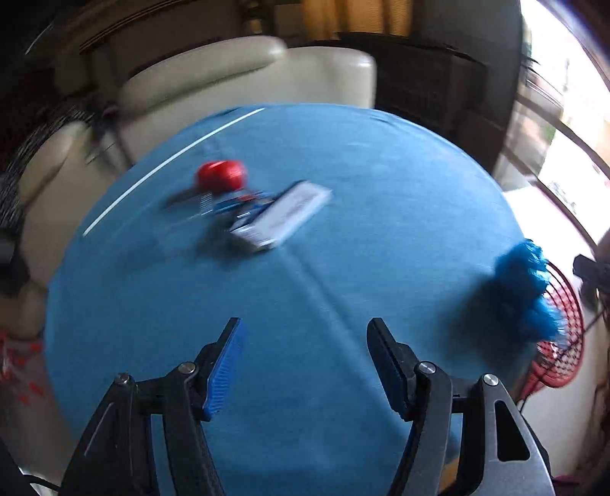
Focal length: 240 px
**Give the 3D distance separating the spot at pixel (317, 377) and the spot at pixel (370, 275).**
11.1 centimeters.

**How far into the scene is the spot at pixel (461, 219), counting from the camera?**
26.3 centimeters.

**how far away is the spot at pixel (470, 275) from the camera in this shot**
21.4 centimeters.

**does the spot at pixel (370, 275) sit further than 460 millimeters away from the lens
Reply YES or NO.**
NO.

